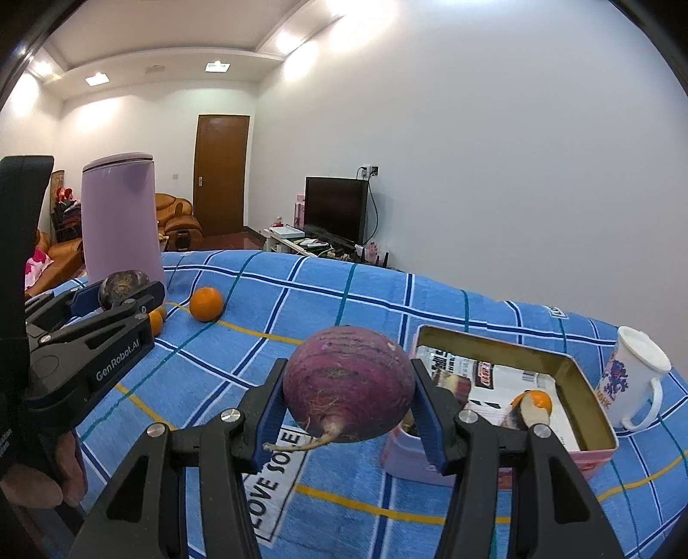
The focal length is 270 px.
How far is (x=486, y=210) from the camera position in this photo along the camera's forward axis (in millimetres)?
1132

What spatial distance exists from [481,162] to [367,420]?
139.5 cm

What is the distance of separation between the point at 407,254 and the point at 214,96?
4.120 metres

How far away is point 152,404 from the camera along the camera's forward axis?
0.171m

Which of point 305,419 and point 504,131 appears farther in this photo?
point 504,131

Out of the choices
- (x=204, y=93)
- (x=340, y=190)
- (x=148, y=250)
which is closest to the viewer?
(x=148, y=250)

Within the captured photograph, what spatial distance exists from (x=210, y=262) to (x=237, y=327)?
0.144 m

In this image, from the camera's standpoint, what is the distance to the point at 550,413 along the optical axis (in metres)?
0.167

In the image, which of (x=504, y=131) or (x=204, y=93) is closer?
(x=504, y=131)

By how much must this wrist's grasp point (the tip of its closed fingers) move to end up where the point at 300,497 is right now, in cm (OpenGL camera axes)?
(-3.0, -9.0, 0.0)

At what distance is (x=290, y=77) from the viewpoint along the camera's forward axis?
2402 mm

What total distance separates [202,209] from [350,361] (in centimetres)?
451.0

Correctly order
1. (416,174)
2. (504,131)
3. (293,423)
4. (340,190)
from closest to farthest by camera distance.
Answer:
(293,423) → (504,131) → (416,174) → (340,190)

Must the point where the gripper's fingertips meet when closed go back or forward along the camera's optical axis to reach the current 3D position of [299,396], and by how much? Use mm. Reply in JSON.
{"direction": "back", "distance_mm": 44}

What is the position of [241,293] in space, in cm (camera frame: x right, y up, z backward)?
(-14.4, 0.5, -33.9)

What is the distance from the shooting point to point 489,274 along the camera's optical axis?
1187 mm

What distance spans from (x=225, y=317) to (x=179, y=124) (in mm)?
4431

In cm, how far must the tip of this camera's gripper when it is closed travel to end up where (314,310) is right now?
19.7

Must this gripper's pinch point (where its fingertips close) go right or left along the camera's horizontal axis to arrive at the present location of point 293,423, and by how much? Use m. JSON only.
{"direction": "left", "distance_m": 0.044}

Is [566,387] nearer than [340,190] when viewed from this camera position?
Yes

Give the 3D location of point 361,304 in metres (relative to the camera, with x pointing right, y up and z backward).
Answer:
(0.017, -0.009, -0.326)

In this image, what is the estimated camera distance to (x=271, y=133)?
9.830ft

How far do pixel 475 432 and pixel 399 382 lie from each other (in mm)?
32

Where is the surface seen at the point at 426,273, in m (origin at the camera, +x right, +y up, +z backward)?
(0.467, 0.140, -1.512)

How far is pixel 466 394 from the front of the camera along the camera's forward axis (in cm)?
19.4

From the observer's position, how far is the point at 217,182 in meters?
3.634

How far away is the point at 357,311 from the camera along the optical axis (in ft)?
1.051
